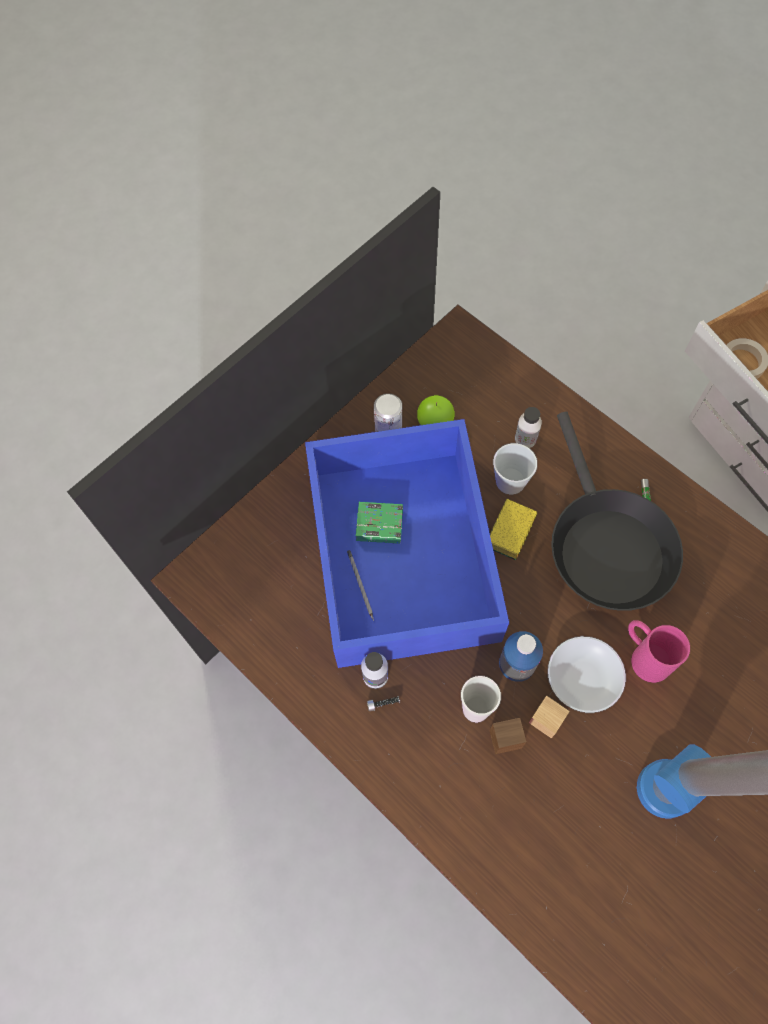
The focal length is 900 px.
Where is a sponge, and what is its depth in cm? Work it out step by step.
Location: (512, 529)
Edges: (500, 553), (521, 506)
Apparent size = √((521 − 500)² + (553 − 506)²) = 51 px
True size ≈ 10.2 cm
Distance from the camera = focal length × true size / apparent size = 900 × 10.2 / 51 = 180.0 cm
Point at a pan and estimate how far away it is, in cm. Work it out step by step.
Location: (614, 542)
Edges: (554, 560), (626, 491)
Apparent size = √((626 − 554)² + (560 − 491)²) = 100 px
True size ≈ 19.7 cm
Distance from the camera = focal length × true size / apparent size = 900 × 19.7 / 100 = 177.3 cm
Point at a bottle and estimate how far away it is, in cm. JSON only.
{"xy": [528, 427], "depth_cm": 172.5}
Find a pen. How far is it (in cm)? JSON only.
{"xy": [360, 584], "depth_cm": 167.3}
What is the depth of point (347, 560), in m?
1.70
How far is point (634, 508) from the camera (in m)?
1.71
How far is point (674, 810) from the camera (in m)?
1.48
